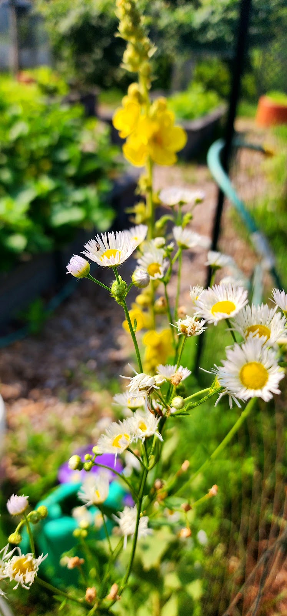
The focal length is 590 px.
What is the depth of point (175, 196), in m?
0.280
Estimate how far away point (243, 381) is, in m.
0.180
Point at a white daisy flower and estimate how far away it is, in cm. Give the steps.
Position in the image: (110, 248)
Endpoints: (83, 254), (139, 242)
Size in pixels = sqrt((139 - 83)**2 + (254 - 242)**2) = 57 px
Physical size ~ 1.8 cm
Distance = focal length * physical size / size in pixels = 590 * 1.8 / 57 = 18.6 cm
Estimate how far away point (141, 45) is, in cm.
27.2
